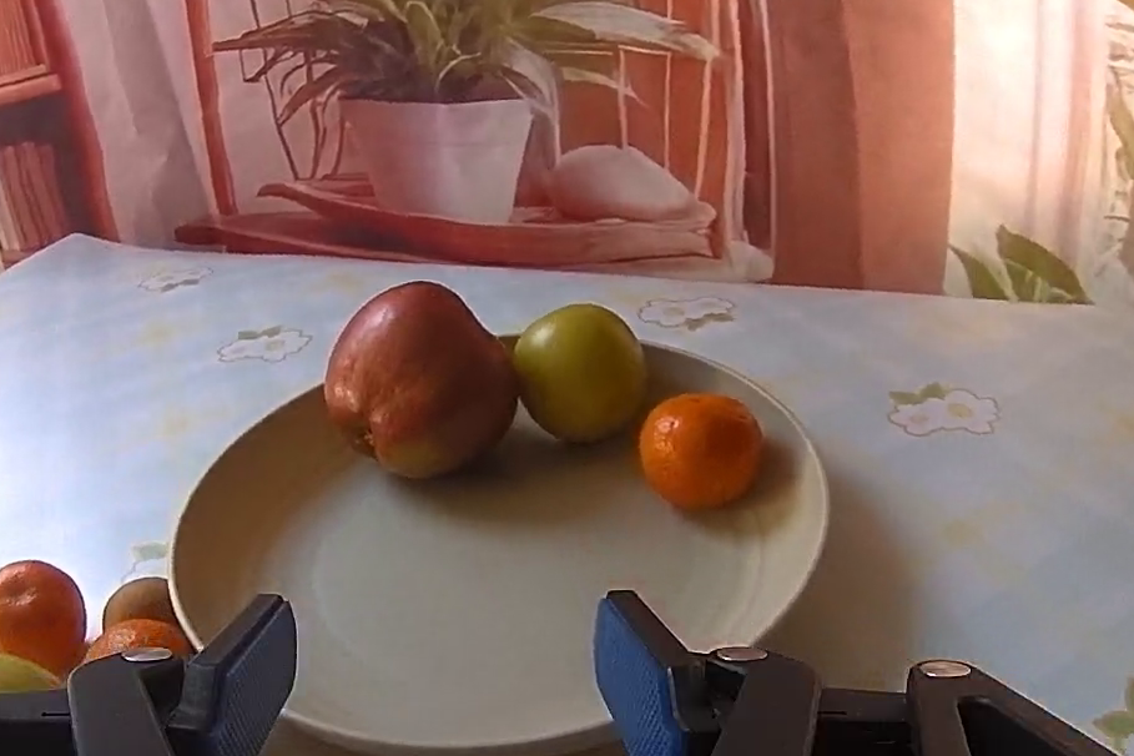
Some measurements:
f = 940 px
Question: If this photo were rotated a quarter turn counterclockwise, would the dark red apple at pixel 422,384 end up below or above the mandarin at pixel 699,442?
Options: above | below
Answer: below

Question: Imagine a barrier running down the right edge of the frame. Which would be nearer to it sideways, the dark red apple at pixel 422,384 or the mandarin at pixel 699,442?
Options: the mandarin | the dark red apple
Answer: the mandarin

